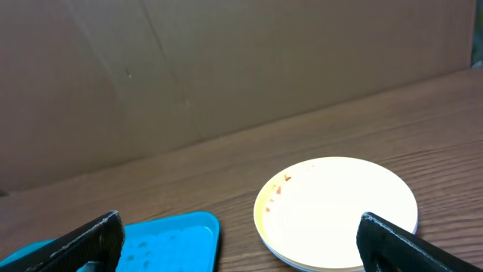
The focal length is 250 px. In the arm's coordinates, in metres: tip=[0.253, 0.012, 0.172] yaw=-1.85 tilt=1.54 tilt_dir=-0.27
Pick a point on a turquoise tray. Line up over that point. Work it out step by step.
Turquoise tray: pixel (171, 242)
Spot straight below the gripper: below the image
Error right in the image ≈ -0.165 m
Error up in the image ≈ 0.179 m
Image right, in the arm's axes = (cos(yaw), sin(yaw)) = (cos(-1.85), sin(-1.85)) = (-0.276, -0.961)
Image up, in the arm's axes = (-sin(yaw), cos(yaw)) = (0.961, -0.276)
Move = error right × image right + error up × image up = -0.165 × (-0.276, -0.961) + 0.179 × (0.961, -0.276) = (0.218, 0.109) m
New position = tip + move = (0.253, 0.012) + (0.218, 0.109) = (0.471, 0.121) m
Distance to move = √(0.218² + 0.109²) = 0.244 m
Lined up before the move (within 0.02 m)? 0.244 ≥ 0.02, so no
